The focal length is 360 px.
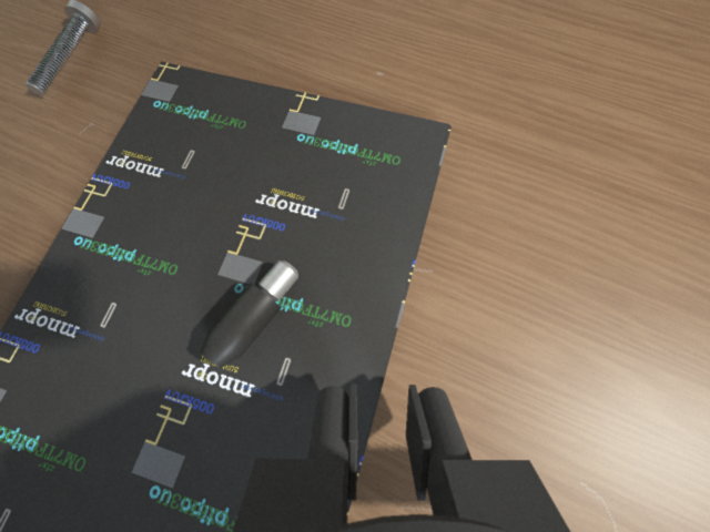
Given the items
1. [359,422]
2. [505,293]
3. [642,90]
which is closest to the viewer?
[359,422]

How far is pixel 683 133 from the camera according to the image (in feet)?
0.55

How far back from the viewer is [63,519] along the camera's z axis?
4.72 inches

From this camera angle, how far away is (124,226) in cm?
15.3

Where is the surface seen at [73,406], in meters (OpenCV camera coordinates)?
(-0.102, 0.051, 0.131)

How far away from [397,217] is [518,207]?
55 millimetres

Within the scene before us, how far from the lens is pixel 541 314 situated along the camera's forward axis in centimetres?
14.4

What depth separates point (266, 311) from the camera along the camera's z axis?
12.7cm

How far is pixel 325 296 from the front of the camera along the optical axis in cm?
14.0

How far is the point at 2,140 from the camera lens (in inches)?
7.16

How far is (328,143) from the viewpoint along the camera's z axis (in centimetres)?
16.3

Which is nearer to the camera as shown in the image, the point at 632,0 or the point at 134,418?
the point at 134,418

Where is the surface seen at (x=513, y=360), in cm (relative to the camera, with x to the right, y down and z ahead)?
(6.1, 3.6, 13.9)

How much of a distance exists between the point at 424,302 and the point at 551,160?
0.09m

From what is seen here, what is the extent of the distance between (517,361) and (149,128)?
19.1cm

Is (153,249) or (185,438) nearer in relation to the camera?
(185,438)

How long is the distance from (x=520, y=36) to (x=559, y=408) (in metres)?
0.18
